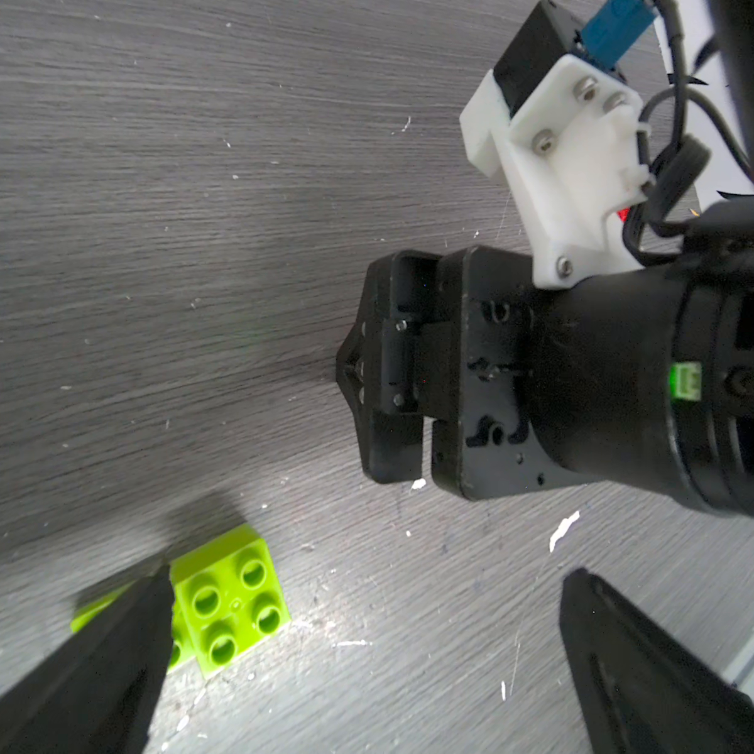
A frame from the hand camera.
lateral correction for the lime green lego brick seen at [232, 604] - Left.
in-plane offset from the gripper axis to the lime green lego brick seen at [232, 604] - 4.2 cm left / 4.4 cm down.
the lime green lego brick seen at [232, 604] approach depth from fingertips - 3.1 cm.
